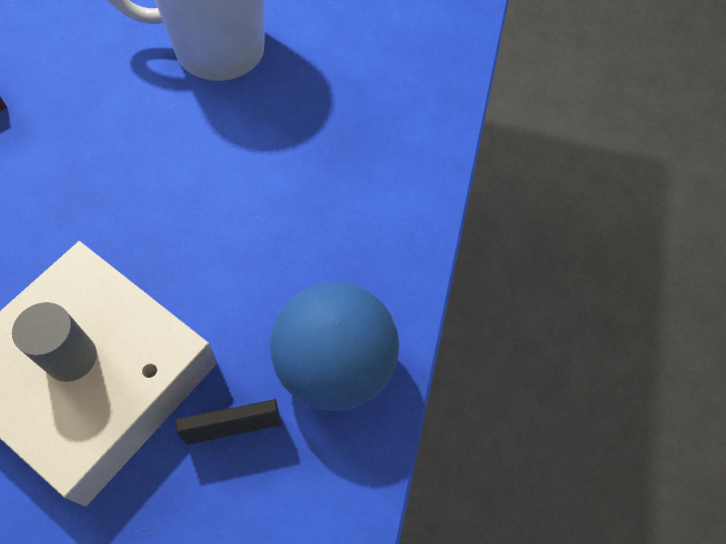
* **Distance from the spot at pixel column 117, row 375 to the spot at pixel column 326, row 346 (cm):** 10.9
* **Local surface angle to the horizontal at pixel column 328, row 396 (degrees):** 68
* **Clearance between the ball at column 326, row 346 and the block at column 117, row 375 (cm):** 3.2
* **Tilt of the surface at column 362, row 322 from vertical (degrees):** 67
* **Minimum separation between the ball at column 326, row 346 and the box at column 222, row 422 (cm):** 0.7
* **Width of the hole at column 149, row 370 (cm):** 0.7
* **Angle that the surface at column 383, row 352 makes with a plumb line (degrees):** 38
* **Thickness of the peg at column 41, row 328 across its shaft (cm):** 2.6
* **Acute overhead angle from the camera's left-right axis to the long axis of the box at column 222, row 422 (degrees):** 13
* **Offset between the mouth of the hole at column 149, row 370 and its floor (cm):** 1.3
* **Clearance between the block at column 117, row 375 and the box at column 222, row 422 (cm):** 1.3
